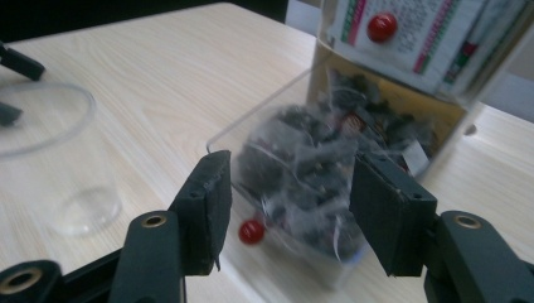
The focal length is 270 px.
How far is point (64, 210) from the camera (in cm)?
17.9
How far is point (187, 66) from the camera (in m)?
0.40
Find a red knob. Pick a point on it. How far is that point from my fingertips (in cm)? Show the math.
Where the fingertips would meet: at (288, 167), depth: about 11.2 cm
Red knob: at (249, 230), depth: about 17.5 cm
Ahead = object depth - fingertip depth = 17.5 - 11.2 = 6.3 cm
Right of the fingertips: about -1.9 cm
Down from the fingertips: about 4.4 cm
Total distance = sqrt(ahead^2 + right^2 + down^2) = sqrt(6.3^2 + (-1.9)^2 + 4.4^2) = 7.9 cm
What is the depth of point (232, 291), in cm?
18.2
